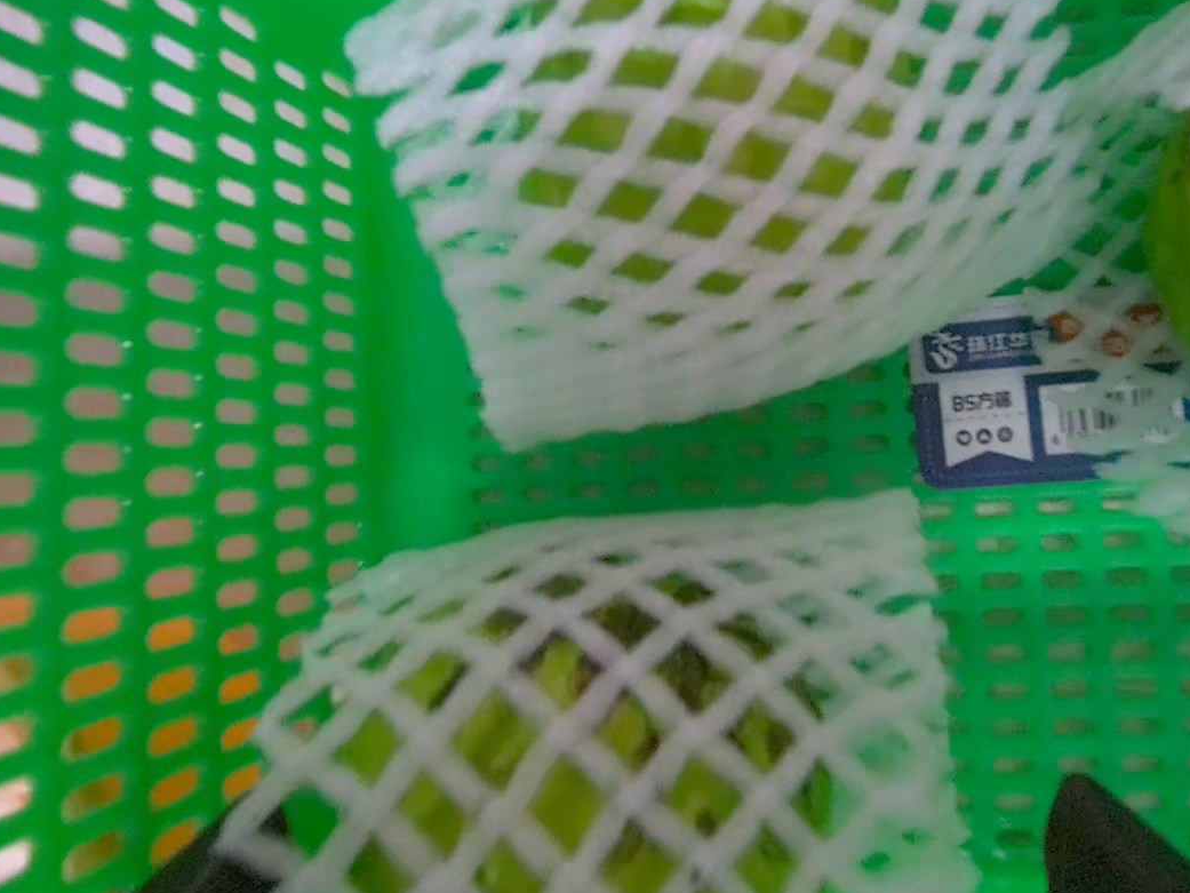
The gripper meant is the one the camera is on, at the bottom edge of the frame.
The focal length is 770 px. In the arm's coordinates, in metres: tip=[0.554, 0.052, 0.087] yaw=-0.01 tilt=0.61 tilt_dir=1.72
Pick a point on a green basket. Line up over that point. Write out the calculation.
Green basket: pixel (93, 389)
Where the gripper would land: (692, 714)
Gap right in the image ~ -0.085 m
Gap up in the image ~ 0.053 m
Image right, in the arm's axes = (cos(yaw), sin(yaw)) = (cos(-0.01), sin(-0.01)) = (1.000, -0.010)
Image up, in the arm's axes = (-sin(yaw), cos(yaw)) = (0.010, 1.000)
Move = gap right * image right + gap up * image up = -0.085 * (1.000, -0.010) + 0.053 * (0.010, 1.000) = (-0.084, 0.054) m
Target = tip + move = (0.554, 0.052) + (-0.084, 0.054) = (0.470, 0.106) m
Length of the move = sqrt((-0.084)**2 + 0.054**2) = 0.100 m
Already lined up (within 0.02 m)? 0.100 >= 0.02, so no
